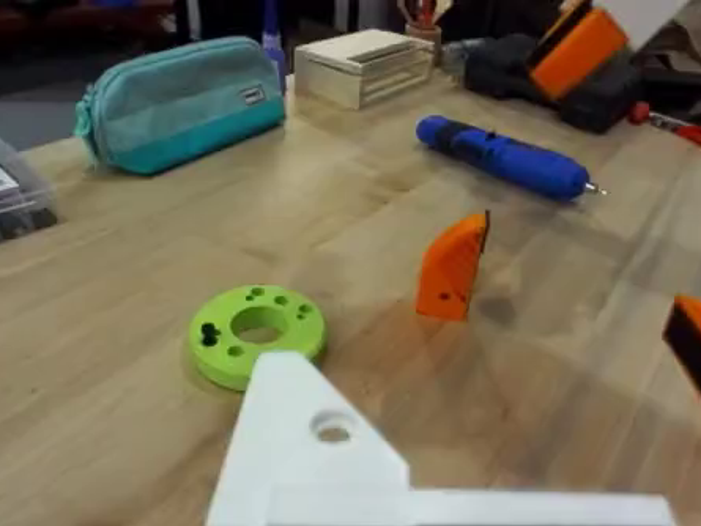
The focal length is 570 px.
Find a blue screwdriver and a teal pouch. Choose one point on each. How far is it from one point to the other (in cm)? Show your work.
Blue screwdriver: at (504, 158), depth ≈ 63.0 cm
Teal pouch: at (181, 98), depth ≈ 57.8 cm
Offset across the image ≈ 33.8 cm
Depth offset = 63.0 − 57.8 = 5.2 cm
Straight-line distance = √(offset across the image² + depth offset²) = √(33.8² + 5.2²) = 34.2 cm
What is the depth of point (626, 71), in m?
0.855
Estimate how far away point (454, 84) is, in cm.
90.1
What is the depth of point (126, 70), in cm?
52.5
